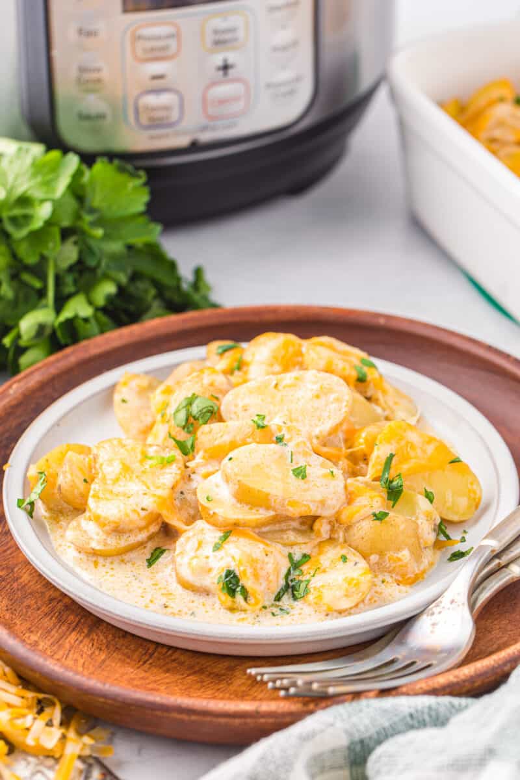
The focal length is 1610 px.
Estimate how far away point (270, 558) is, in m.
0.592
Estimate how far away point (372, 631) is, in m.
0.583
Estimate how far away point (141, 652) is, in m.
0.585
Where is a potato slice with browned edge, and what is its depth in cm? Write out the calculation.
Position in the image: (294, 402)
Opposite edges: (223, 398), (350, 406)
Span in pixels = sqrt((350 - 223)^2 + (406 - 398)^2) = 127 px
Actual span ≈ 5.1 cm
Depth = focal length * actual span / span in pixels = 1610 * 5.1 / 127 = 64.7 cm
